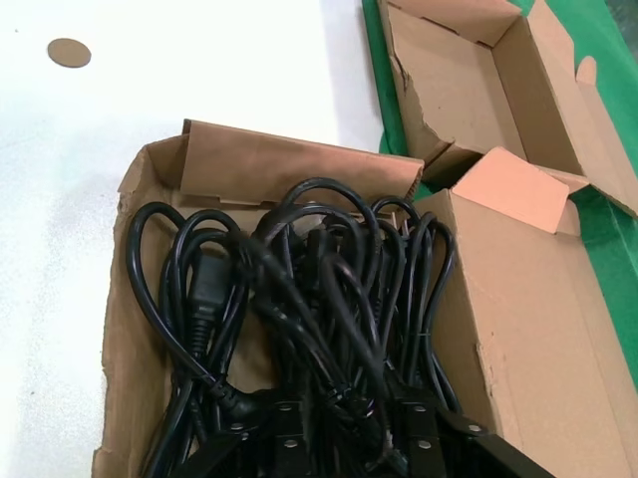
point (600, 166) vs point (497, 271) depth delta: 0.144m
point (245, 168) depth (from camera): 0.251m
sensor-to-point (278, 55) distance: 0.354m
